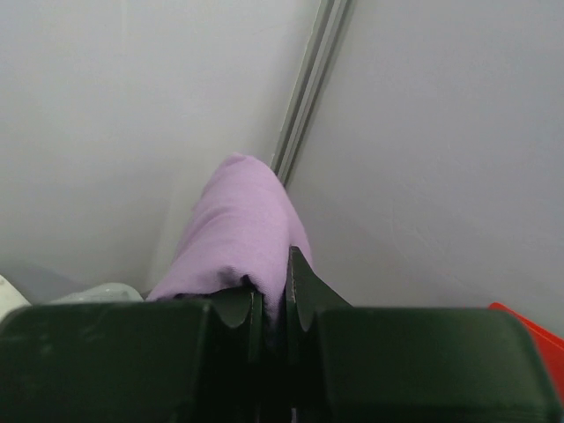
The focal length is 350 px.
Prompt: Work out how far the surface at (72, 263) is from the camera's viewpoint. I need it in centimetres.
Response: 44.4 centimetres

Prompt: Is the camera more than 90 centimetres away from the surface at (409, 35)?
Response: No

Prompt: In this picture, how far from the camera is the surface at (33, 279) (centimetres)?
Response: 42.0 centimetres

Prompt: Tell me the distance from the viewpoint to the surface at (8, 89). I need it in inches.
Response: 11.0 inches

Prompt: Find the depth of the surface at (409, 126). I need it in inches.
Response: 16.3 inches

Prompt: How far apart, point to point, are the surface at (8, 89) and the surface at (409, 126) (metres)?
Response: 0.400 metres

